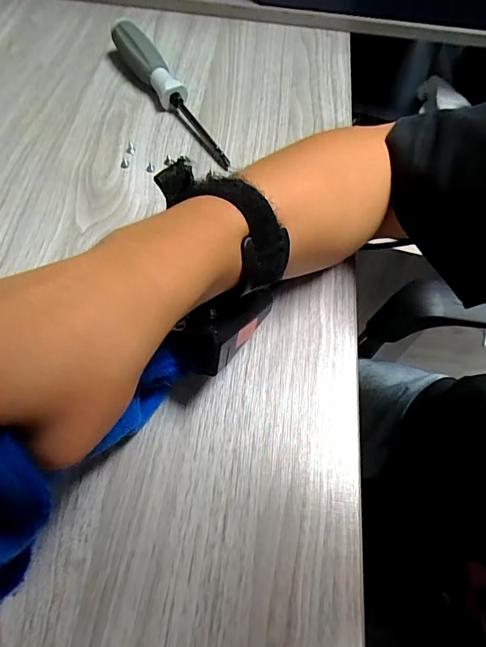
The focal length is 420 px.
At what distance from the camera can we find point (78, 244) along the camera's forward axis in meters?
0.322

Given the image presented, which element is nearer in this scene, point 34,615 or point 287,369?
point 34,615

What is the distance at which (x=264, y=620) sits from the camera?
214 millimetres

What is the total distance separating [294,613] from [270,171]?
23.5 centimetres

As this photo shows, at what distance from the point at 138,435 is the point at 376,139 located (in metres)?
0.241

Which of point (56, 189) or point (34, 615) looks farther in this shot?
point (56, 189)

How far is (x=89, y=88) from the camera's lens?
419mm

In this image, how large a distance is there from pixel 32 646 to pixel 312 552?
0.485ft

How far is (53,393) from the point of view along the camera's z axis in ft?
0.432

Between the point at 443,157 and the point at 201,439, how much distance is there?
8.56 inches

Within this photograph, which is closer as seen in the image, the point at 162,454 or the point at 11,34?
the point at 162,454

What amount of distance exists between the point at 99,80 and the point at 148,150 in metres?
0.119

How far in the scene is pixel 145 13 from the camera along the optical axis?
1.591 ft

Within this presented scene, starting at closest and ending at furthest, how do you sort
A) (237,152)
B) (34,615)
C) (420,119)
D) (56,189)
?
(34,615) → (420,119) → (56,189) → (237,152)

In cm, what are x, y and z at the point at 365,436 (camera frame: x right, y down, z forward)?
(12.6, 11.7, 43.0)

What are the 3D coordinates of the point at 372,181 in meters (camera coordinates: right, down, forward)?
(0.077, -0.084, 0.248)

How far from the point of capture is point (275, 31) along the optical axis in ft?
1.612

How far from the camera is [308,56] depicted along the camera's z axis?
18.16 inches

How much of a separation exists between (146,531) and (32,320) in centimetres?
15.4

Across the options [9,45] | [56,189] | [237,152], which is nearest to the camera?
[56,189]

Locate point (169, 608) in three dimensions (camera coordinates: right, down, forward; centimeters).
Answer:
(-3.8, 14.7, 21.5)

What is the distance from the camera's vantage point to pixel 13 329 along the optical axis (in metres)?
0.130

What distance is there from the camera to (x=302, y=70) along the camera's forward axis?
44.9 cm
